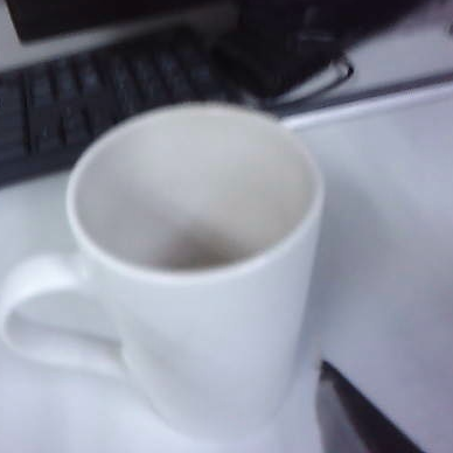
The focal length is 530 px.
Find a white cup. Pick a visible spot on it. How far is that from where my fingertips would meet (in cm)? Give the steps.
Where the fingertips would meet: pixel (111, 386), depth ≈ 9.5 cm
White cup: pixel (195, 201), depth ≈ 22.3 cm
Ahead = object depth - fingertip depth = 22.3 - 9.5 = 12.8 cm
Right of the fingertips ≈ 2.3 cm
Down from the fingertips ≈ -2.6 cm
Distance = √(ahead² + right² + down²) = √(12.8² + 2.3² + (-2.6)²) = 13.3 cm
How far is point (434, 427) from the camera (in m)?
0.224
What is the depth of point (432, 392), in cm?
23.5
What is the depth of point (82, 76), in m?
0.423
